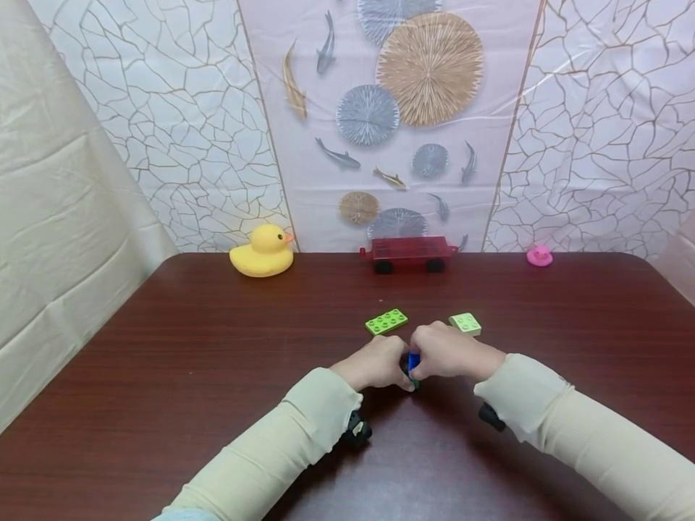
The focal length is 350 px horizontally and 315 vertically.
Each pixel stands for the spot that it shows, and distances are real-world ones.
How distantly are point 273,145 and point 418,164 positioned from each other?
9.90 inches

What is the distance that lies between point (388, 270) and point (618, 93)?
48.2 centimetres

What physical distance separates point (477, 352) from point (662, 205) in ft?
1.750

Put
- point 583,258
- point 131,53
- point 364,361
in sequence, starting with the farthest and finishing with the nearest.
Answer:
point 583,258 > point 131,53 > point 364,361

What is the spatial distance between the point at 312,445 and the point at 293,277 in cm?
41.4

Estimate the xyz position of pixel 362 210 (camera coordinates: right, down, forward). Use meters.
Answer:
(0.030, -0.109, 0.677)

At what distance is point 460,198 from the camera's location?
63.7 centimetres

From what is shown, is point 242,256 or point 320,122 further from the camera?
point 242,256

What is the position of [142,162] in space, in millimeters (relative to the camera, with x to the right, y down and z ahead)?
(-365, -194, 654)

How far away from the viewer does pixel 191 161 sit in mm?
644

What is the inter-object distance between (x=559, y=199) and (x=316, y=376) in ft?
1.801

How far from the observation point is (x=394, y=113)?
0.538 metres

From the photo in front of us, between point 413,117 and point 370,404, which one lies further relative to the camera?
point 413,117

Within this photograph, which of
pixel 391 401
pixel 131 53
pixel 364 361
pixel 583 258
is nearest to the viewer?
pixel 364 361

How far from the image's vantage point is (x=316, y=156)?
0.608 meters

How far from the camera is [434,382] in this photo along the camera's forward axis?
473 mm

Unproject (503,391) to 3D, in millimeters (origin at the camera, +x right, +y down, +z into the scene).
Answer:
(147, 137, 319)

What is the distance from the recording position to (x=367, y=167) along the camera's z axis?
60.6cm

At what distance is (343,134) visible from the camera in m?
0.570

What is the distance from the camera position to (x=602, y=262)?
669 mm

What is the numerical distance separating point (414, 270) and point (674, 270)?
1.536 feet

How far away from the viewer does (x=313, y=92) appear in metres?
0.534

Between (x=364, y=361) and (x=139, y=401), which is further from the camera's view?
(x=139, y=401)
